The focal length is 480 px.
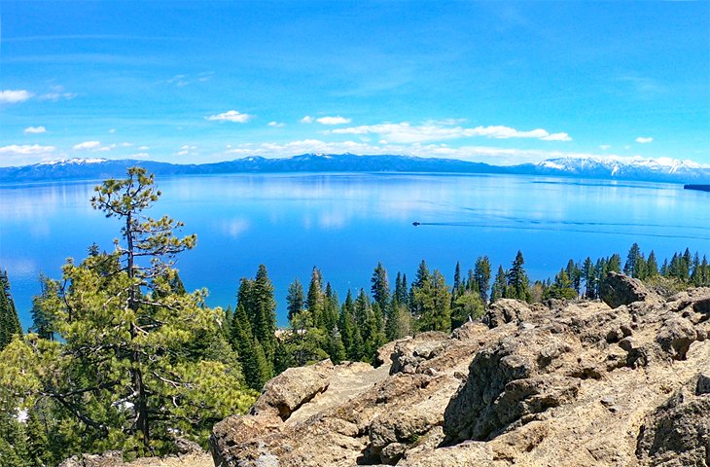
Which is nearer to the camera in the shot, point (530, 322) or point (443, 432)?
point (443, 432)

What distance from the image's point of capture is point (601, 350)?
11070 millimetres

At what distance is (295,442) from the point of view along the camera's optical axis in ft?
34.4

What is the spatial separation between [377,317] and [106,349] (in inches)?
2244

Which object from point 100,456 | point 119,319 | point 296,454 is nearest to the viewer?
point 296,454

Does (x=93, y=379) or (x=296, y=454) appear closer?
(x=296, y=454)

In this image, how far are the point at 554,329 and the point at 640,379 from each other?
241 cm

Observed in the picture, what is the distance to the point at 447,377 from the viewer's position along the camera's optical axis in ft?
44.3

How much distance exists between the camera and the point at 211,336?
3809 cm

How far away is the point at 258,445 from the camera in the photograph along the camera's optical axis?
10375 millimetres

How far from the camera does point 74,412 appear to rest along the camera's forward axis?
16.0 m

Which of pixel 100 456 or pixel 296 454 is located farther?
pixel 100 456

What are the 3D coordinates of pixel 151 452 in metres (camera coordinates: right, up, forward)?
(-6.79, -7.31, 16.16)

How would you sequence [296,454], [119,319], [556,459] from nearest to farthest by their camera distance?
[556,459] → [296,454] → [119,319]

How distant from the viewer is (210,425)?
1825 cm

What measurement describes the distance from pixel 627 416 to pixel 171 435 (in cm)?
1503

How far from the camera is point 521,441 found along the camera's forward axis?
7.71 meters

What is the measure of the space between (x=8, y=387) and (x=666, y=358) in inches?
717

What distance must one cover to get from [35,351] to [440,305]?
46.3m

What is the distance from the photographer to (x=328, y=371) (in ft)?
65.4

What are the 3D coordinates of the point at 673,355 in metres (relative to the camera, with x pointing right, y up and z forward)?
(6.77, -2.59, 10.30)

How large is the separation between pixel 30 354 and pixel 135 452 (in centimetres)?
460

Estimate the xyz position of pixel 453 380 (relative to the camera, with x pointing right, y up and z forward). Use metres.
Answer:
(2.67, -3.99, 13.12)
